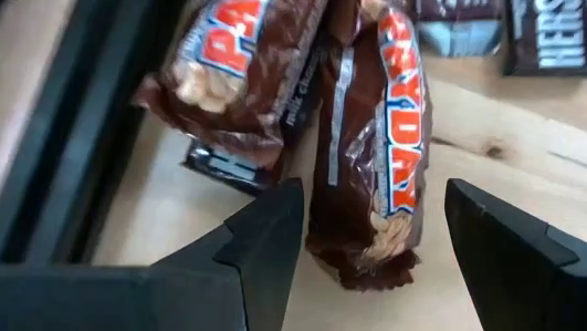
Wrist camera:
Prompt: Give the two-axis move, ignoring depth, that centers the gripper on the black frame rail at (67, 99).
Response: Left: 8.6 cm / up: 3.1 cm

